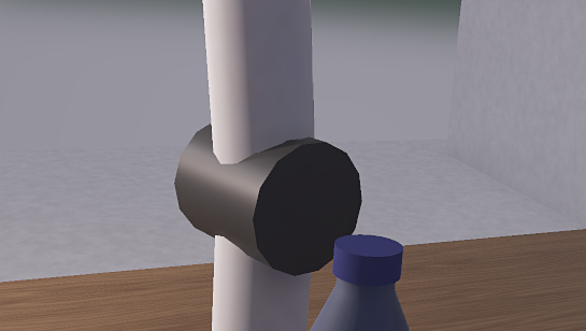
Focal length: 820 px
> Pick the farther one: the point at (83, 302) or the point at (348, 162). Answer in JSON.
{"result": "point at (83, 302)"}
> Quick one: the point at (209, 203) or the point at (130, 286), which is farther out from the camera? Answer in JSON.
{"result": "point at (130, 286)"}
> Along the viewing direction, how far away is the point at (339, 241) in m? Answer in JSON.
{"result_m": 0.357}
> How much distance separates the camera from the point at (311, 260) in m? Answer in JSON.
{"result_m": 0.499}
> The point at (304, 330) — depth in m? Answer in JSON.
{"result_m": 0.534}
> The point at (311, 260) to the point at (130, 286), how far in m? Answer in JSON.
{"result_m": 0.339}
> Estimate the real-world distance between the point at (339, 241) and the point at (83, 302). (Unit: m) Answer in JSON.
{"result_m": 0.450}
